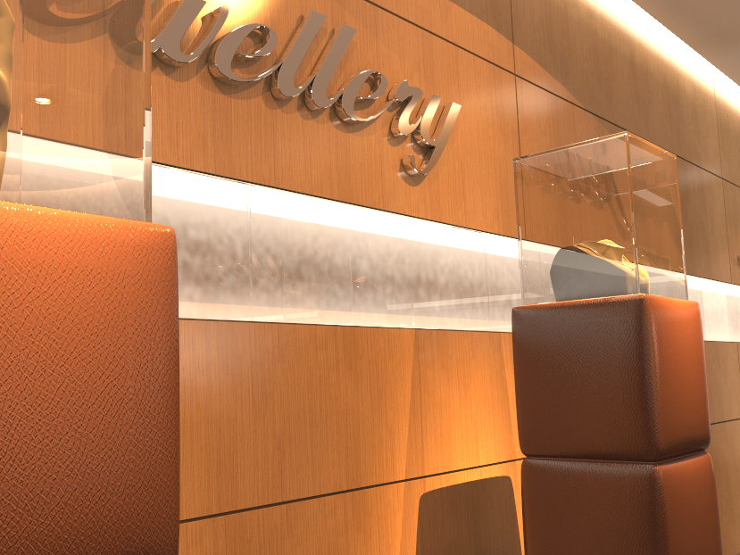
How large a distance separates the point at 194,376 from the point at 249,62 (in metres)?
0.94

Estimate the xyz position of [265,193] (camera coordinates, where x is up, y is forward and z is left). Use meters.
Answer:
(0.25, 2.33, 0.31)

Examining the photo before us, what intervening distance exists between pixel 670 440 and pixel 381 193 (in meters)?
1.21

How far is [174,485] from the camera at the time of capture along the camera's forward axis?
1.04 meters

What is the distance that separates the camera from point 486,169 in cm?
327

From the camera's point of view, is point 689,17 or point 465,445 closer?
point 465,445

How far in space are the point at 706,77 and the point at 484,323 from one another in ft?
11.5

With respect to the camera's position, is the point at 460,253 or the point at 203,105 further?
the point at 460,253

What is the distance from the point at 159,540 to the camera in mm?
1015

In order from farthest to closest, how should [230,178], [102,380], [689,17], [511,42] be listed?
[689,17], [511,42], [230,178], [102,380]

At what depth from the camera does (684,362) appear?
8.02 feet

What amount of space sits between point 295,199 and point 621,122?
262cm

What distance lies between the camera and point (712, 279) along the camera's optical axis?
17.3ft

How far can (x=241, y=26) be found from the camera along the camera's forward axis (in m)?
2.27

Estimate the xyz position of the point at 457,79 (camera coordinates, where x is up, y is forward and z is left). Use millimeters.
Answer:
(789, 3180, -348)

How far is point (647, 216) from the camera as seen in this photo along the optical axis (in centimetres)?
248

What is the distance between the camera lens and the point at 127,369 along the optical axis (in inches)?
39.3

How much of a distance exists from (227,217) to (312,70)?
2.08ft

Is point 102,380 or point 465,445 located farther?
point 465,445

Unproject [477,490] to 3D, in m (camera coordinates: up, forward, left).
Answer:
(-0.80, 2.97, -0.40)

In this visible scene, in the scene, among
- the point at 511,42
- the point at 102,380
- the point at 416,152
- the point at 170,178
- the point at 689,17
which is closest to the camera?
the point at 102,380

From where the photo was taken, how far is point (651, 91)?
4779 mm

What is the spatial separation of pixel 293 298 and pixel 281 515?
2.06ft
